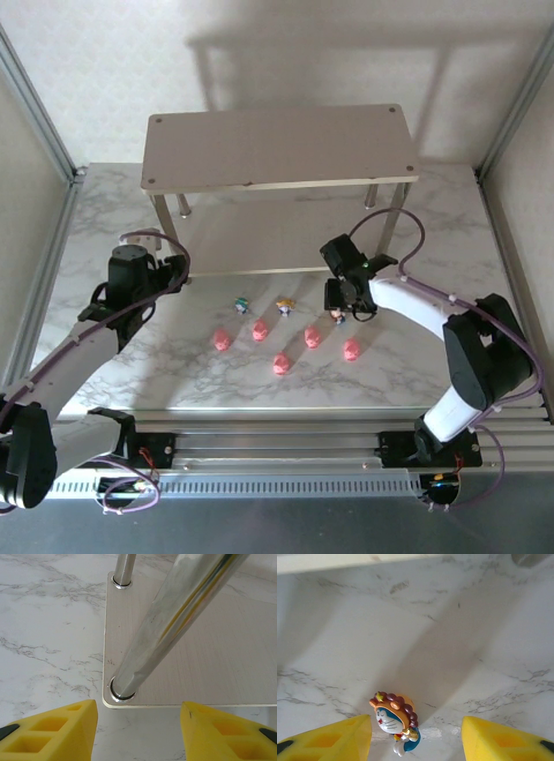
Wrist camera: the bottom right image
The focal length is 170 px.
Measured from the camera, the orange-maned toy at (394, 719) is 4.5 inches away.
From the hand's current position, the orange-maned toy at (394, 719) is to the left.
